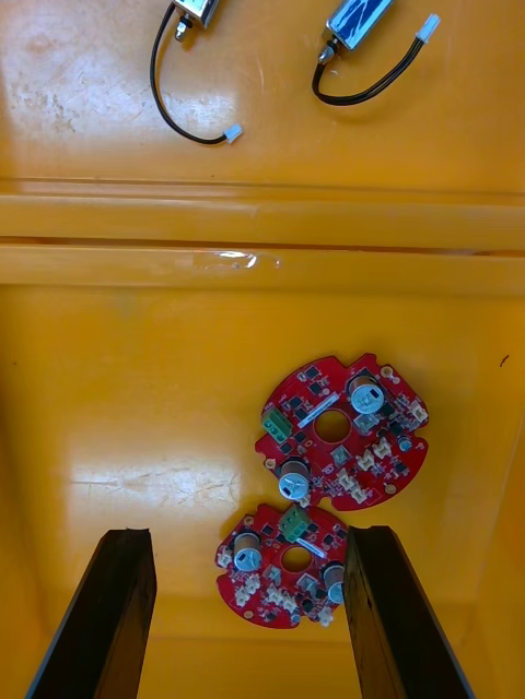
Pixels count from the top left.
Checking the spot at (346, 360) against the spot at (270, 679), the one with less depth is the spot at (346, 360).
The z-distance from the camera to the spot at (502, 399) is 23.9 cm.
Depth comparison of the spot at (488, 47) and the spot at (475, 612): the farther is the spot at (475, 612).
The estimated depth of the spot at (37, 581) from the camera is 29.4 cm.
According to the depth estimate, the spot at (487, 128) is 19.5 cm from the camera.
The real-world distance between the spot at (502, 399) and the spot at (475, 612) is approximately 16.3 cm.
